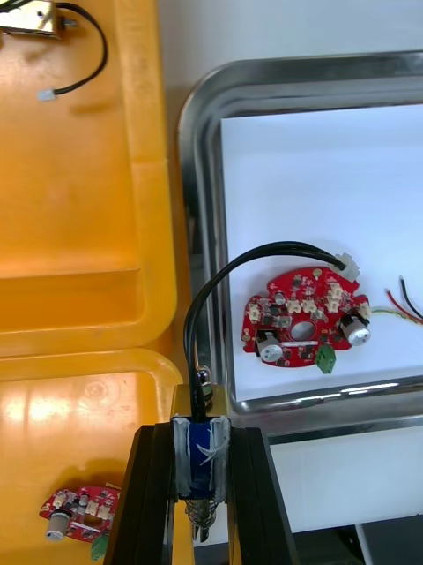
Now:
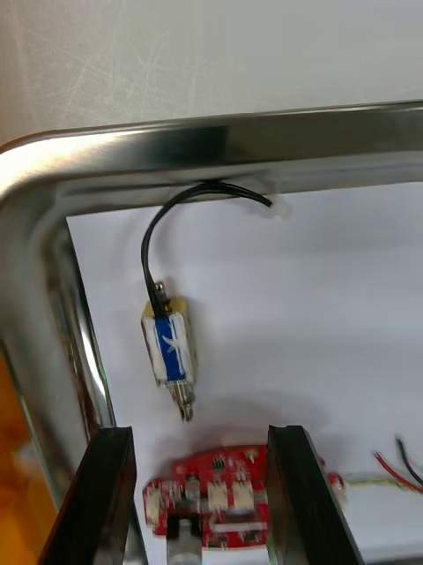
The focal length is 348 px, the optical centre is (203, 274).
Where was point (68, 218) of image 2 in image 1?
[222, 120]
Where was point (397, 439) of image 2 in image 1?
[401, 279]
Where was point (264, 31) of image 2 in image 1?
[335, 15]
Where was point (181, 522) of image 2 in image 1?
[266, 333]
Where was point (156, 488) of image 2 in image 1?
[255, 303]
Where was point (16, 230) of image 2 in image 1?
[206, 118]
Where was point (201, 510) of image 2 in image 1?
[279, 324]
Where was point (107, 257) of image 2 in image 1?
[238, 145]
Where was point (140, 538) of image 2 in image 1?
[232, 356]
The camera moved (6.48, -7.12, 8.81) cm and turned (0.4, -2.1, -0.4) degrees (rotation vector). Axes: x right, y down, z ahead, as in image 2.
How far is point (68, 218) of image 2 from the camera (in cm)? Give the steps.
Same point in image 1: (222, 120)
Lens distortion: small
Without the rotation = (222, 120) rotated by (-0.4, 2.1, 0.4) degrees = (236, 123)
Shift in x = 236 − 68 = 168 px
Pixels from centre = 236 − 203 = 33 px
Depth = (focal length × move right − pixels from centre × move ahead) ÷ shift = (348 × 6.48 − 33 × 8.81) ÷ 168 = (2255.04 − 290.73) ÷ 168 = 1964.31 ÷ 168 = 11.7 cm
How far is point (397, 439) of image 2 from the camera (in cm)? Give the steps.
Same point in image 1: (401, 279)
Lens distortion: small
Without the rotation = (401, 279) rotated by (-0.4, 2.1, 0.4) degrees = (418, 283)
Shift in y = 283 − 439 = -156 px
Pixels from centre = 283 − 274 = 9 px
Depth = (focal length × move down − pixels from centre × move ahead) ÷ shift = (348 × (-7.12) − 9 × 8.81) ÷ (-156) = (-2477.76 − 79.29) ÷ (-156) = -2557.05 ÷ (-156) = 16.4 cm
